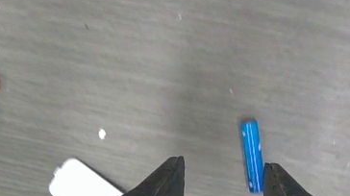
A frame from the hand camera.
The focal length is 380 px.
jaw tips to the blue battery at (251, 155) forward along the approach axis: 4.6 cm.
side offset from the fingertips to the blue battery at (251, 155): Right: 1.6 cm.
